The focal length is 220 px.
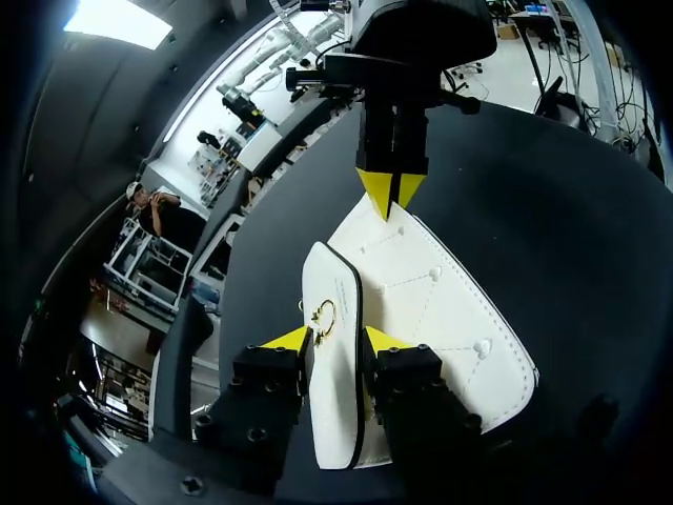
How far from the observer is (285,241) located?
17.13 inches

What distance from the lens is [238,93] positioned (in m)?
1.191

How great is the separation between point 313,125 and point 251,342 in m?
1.367

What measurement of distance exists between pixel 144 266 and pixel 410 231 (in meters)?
4.245

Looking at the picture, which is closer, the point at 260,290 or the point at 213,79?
the point at 260,290

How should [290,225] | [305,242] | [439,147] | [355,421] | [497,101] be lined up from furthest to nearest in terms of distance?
[497,101] > [290,225] > [305,242] > [439,147] > [355,421]

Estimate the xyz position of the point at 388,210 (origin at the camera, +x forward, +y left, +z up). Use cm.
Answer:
(16.8, -4.1, 3.0)

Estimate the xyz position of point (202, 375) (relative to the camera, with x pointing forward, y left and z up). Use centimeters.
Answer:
(140.3, 112.4, -105.0)

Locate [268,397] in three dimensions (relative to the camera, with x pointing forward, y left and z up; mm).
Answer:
(65, 24, -53)

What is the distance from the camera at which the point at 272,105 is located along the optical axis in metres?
4.172

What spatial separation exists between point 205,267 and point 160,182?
4638mm

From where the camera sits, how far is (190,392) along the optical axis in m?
0.638

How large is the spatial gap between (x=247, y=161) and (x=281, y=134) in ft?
1.209

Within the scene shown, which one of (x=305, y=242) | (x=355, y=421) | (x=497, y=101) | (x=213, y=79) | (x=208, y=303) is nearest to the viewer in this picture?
(x=355, y=421)

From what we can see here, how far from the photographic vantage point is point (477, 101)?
12.5 centimetres

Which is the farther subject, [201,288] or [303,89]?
[303,89]

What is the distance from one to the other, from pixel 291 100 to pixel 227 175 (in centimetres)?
236.9

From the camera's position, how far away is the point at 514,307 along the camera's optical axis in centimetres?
12.4

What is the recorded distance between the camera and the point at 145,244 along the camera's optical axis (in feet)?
9.645

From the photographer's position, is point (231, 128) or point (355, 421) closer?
point (355, 421)

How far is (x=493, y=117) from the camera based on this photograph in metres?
0.216

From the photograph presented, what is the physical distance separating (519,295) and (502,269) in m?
0.028

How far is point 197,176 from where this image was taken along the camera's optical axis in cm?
485.6
